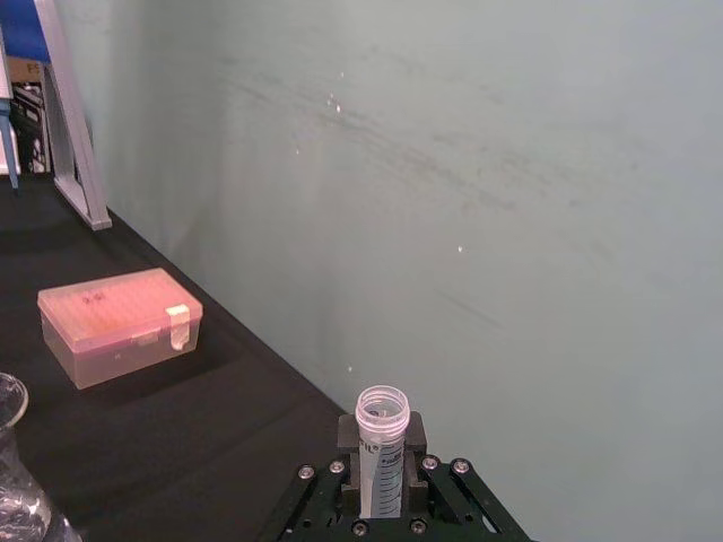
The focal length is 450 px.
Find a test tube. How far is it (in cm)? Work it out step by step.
Location: (382, 405)
Endpoints: (359, 451), (402, 451)
Size in the image = 402 − 359 = 43 px
Real size ≈ 1.4 cm
Distance from the camera = focal length × real size / size in the image = 450 × 1.4 / 43 = 14.7 cm
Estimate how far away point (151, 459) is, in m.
0.343
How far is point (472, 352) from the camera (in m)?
0.737
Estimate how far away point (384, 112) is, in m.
0.735
